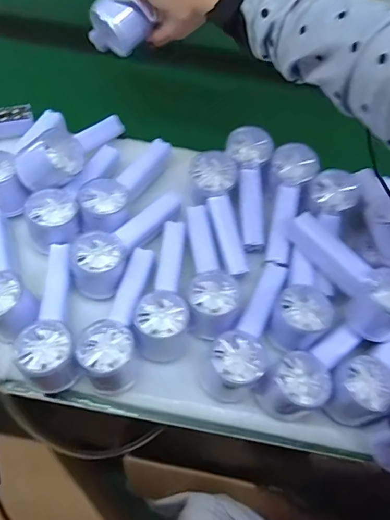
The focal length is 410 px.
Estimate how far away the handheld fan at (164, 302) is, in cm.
45.1
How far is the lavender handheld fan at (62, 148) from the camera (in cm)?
49.3
